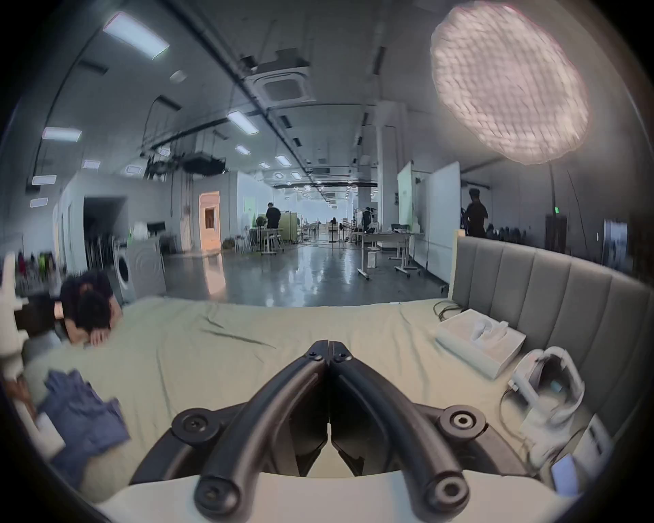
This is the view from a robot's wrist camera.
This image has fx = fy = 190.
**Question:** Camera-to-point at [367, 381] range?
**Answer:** Roughly 0.07 metres.

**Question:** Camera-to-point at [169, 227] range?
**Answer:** Roughly 5.80 metres.

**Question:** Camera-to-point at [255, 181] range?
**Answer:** Roughly 7.09 metres.

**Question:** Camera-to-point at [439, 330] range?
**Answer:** Roughly 0.59 metres.

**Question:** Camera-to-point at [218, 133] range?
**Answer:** Roughly 5.32 metres.

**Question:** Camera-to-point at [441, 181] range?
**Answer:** Roughly 2.56 metres.

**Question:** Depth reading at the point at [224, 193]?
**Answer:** Roughly 6.49 metres.

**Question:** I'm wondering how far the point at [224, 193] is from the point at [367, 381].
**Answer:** Roughly 7.97 metres.

